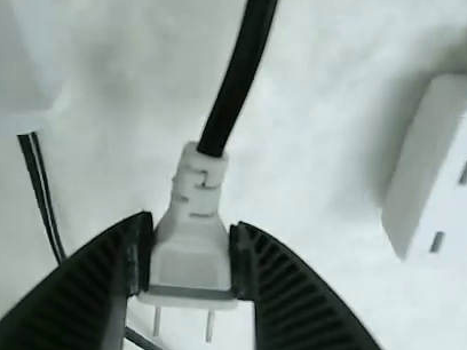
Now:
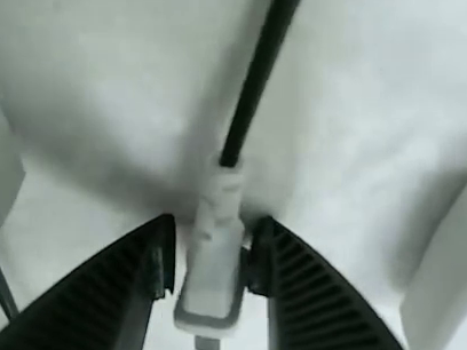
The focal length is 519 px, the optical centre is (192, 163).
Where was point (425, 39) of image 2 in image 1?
out of view
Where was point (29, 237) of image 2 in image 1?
[62, 149]
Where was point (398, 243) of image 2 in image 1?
[376, 148]
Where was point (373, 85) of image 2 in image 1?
out of view
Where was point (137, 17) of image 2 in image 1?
out of view
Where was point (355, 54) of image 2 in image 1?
out of view
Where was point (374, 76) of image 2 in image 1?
out of view
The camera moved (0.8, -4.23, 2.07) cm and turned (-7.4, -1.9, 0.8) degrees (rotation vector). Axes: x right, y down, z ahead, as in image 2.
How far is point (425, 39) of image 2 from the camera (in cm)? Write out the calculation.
Same point in image 1: out of view, so can't triangulate
Estimated depth: about 8.7 cm
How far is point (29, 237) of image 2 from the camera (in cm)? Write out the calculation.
Same point in image 1: (62, 149)
Lens distortion: small
With the camera's turn undone = (62, 149) rotated by (7.4, 1.9, -0.8) degrees = (78, 83)
Disparity in y = 83 - 237 = -154 px
Pixels from centre = 83 - 163 = -80 px
Depth = (focal length * move down - pixels from centre * move ahead) / disparity = (519 * (-4.23) - (-80) * 2.07) / (-154) = (-2195.37 - (-165.6)) / (-154) = -2029.77 / (-154) = 13.2 cm
